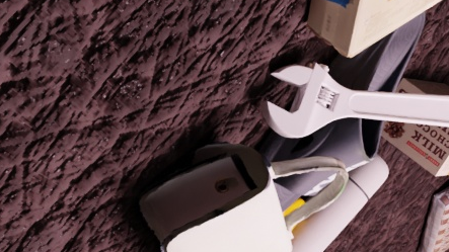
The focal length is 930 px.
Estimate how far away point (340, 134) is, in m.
0.86
